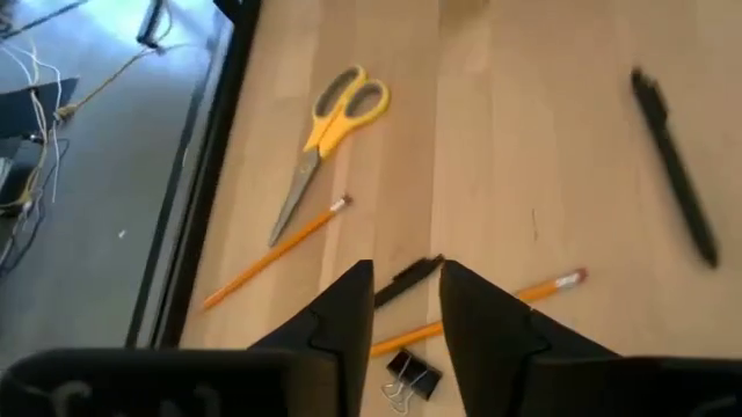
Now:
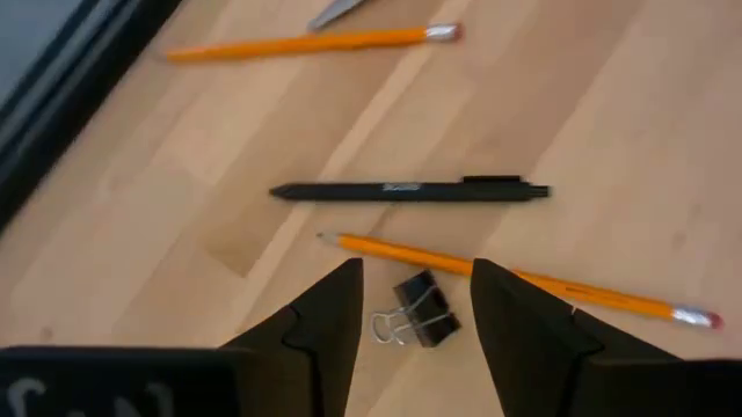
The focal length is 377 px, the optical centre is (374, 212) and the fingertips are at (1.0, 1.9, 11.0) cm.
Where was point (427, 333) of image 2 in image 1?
[417, 391]
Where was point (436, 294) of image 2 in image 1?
[414, 361]
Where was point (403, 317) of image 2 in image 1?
[398, 383]
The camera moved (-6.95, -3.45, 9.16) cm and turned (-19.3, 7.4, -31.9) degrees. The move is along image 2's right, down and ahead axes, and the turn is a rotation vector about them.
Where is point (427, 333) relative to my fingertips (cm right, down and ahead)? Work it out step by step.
In image 1: (417, 391)
Lens distortion: small
Corrected for the turn = (417, 391) rotated by (19.3, -7.4, 31.9) degrees = (309, 242)
Disparity in x = 309 − 427 = -118 px
Pixels from centre = 309 − 374 = -65 px
Depth = (focal length × move right − pixels from centre × move ahead) / disparity = (377 × (-6.95) − (-65) × 9.16) / (-118) = (-2620.15 − (-595.4)) / (-118) = -2024.75 / (-118) = 17.2 cm
Right of the camera = (x − centre x) × depth / focal length = (427 − 374) × 17.2 / 377 = 2.4 cm
Down from the camera = (y − centre y) × depth / focal length = (333 − 212) × 17.2 / 377 = 5.5 cm
Offset = (right, down, depth) − fingertips = (2.4, 5.5, 17.2) − (1.0, 1.9, 11.0) = (1.4, 3.6, 6.2) cm
Is that point where the fingertips would close? no
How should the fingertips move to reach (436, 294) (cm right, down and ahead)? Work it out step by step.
In image 1: (414, 361)
Lens distortion: small
Corrected for the turn = (414, 361) rotated by (19.3, -7.4, 31.9) degrees = (320, 219)
Disparity in x = 320 − 436 = -116 px
Pixels from centre = 320 − 374 = -54 px
Depth = (focal length × move right − pixels from centre × move ahead) / disparity = (377 × (-6.95) − (-54) × 9.16) / (-116) = (-2620.15 − (-494.64)) / (-116) = -2125.51 / (-116) = 18.3 cm
Right of the camera = (x − centre x) × depth / focal length = (436 − 374) × 18.3 / 377 = 3.0 cm
Down from the camera = (y − centre y) × depth / focal length = (294 − 212) × 18.3 / 377 = 4.0 cm
Offset = (right, down, depth) − fingertips = (3.0, 4.0, 18.3) − (1.0, 1.9, 11.0) = (2.0, 2.1, 7.3) cm
Is that point where the fingertips would close? no
